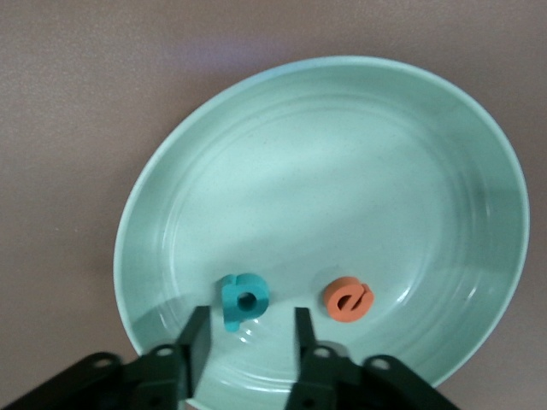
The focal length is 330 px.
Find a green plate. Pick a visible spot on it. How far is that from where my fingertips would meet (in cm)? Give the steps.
Where the fingertips would meet: pixel (253, 326), depth ~ 16.4 cm
Green plate: pixel (329, 168), depth ~ 16.1 cm
Forward = object depth - fingertip depth = 16.1 - 16.4 = -0.3 cm
Right of the fingertips ~ 3.7 cm
Down from the fingertips ~ -7.8 cm
Total distance = sqrt(forward**2 + right**2 + down**2) = sqrt((-0.3)**2 + 3.7**2 + (-7.8)**2) = 8.6 cm
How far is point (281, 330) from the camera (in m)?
0.189
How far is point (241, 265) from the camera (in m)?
0.172
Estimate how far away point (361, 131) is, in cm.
15.5
